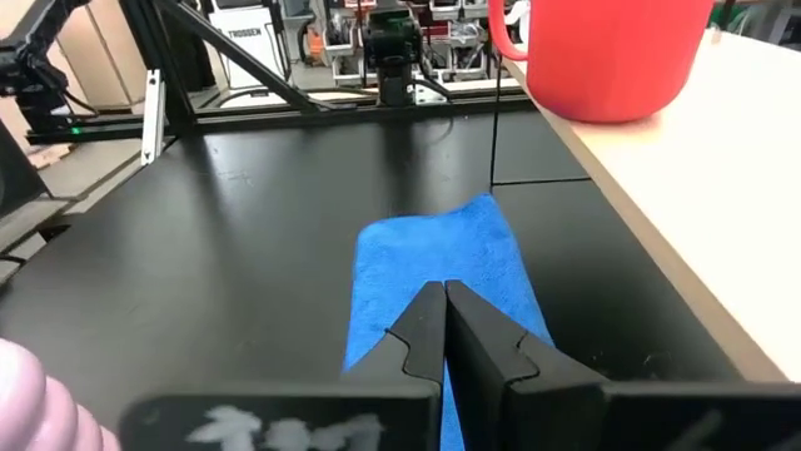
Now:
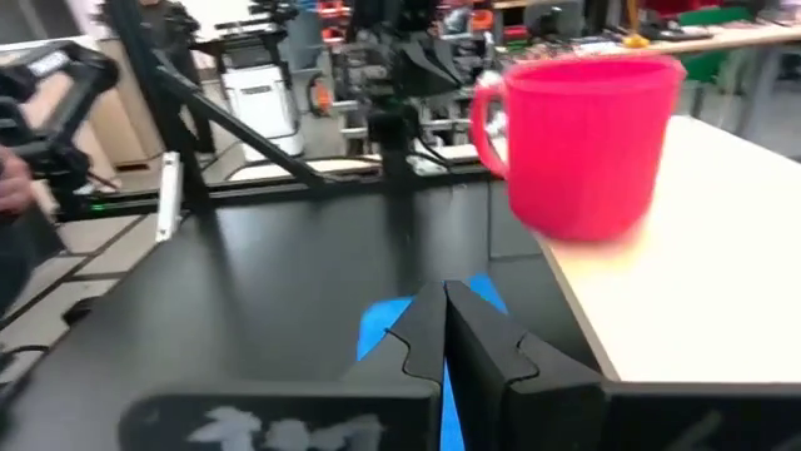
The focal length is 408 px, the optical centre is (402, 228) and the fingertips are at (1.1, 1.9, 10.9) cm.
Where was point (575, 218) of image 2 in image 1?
[601, 97]
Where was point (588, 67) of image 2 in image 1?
out of view
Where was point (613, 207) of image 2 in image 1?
[644, 86]
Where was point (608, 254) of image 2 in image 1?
[636, 134]
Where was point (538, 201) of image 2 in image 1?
[562, 78]
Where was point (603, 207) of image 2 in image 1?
[633, 85]
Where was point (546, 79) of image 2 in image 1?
out of view
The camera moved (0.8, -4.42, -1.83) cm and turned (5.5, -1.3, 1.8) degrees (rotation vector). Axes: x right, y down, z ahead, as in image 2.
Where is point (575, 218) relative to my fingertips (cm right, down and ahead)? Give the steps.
In image 1: (601, 97)
Lens distortion: small
Corrected for the turn = (601, 97) rotated by (-5.5, 1.3, -1.8) degrees = (604, 132)
Parallax in y = 132 - 218 = -86 px
Pixels from centre = 132 - 228 = -96 px
Depth = (focal length * move down - pixels from centre * move ahead) / parallax = (408 * (-4.42) - (-96) * (-1.83)) / (-86) = (-1803.36 - 175.68) / (-86) = -1979.04 / (-86) = 23.0 cm
Right of the camera = (x - centre x) * depth / focal length = (575 - 402) * 23.0 / 408 = 9.8 cm
Down from the camera = (y - centre y) * depth / focal length = (218 - 228) * 23.0 / 408 = -0.6 cm
From the fingertips = (right, down, depth) - fingertips = (9.8, -0.6, 23.0) - (1.1, 1.9, 10.9) = (8.7, -2.5, 12.1) cm
Between the fingers? no
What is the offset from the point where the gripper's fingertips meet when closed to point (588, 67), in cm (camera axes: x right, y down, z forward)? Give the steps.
In image 1: out of view, so can't triangulate
Depth by eye: about 23.1 cm
Right of the camera = (x - centre x) * depth / focal length = (588 - 402) * 23.1 / 408 = 10.5 cm
Down from the camera = (y - centre y) * depth / focal length = (67 - 228) * 23.1 / 408 = -9.1 cm
From the fingertips = (right, down, depth) - fingertips = (10.5, -9.1, 23.1) - (1.1, 1.9, 10.9) = (9.4, -11.0, 12.2) cm
Between the fingers? no
